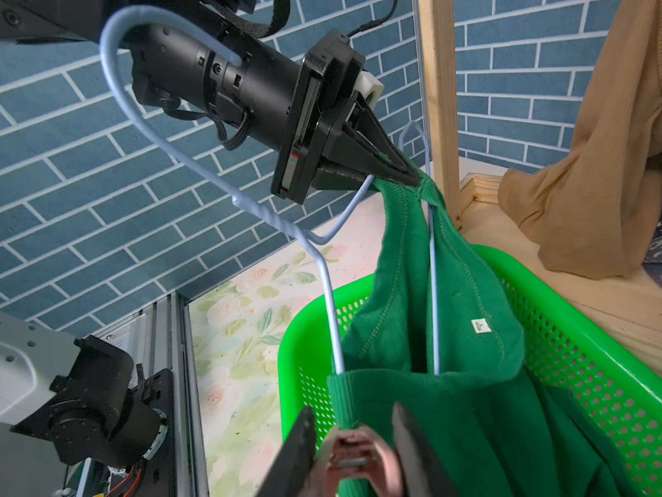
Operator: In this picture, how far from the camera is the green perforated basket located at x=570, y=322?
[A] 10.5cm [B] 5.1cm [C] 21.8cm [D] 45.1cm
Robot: C
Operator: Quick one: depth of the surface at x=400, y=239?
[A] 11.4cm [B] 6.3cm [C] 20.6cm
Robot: C
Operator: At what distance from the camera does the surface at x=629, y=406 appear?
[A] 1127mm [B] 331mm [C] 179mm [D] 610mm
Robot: C
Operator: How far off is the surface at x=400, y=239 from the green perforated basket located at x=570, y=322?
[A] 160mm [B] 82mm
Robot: A
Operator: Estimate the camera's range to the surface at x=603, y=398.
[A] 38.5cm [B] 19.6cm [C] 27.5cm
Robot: B
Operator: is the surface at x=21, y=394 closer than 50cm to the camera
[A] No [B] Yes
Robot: B
